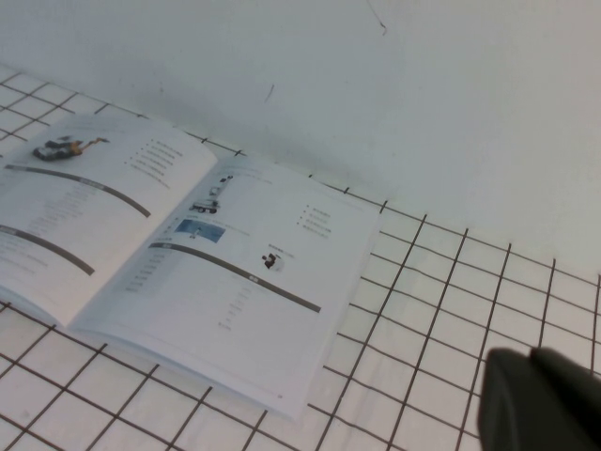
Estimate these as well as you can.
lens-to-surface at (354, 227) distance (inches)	25.1
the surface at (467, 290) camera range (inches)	23.3
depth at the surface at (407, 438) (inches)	18.1
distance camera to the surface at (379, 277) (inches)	23.2
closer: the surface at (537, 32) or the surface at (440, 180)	surface at (537, 32)
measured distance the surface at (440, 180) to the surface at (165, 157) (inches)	12.3
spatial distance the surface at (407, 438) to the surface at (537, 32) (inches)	14.1
